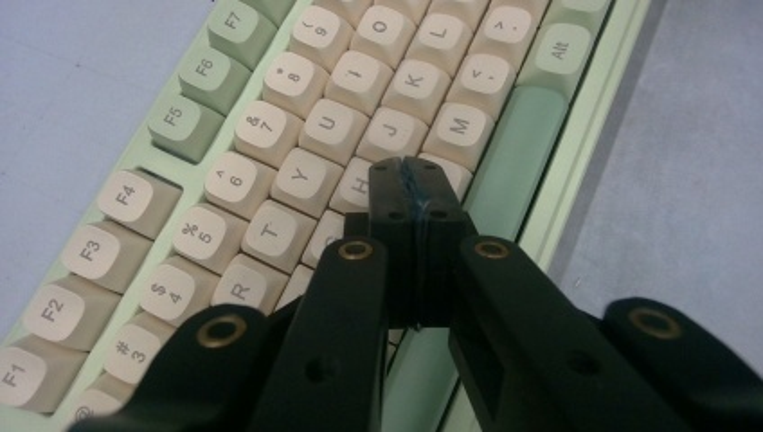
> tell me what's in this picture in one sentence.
a black robot gripper with its jaws closed is over a cream and green keyboard lying on a pale grey surface.
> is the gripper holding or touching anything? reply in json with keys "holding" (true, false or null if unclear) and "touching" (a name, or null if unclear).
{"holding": false, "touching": null}
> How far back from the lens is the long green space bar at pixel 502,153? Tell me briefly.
Looks like 5 in.
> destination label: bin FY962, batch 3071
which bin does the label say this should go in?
it should go in bin FY962.
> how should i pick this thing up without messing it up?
hold it by the outer frame with a steady grip rather than pulling on the keycaps.
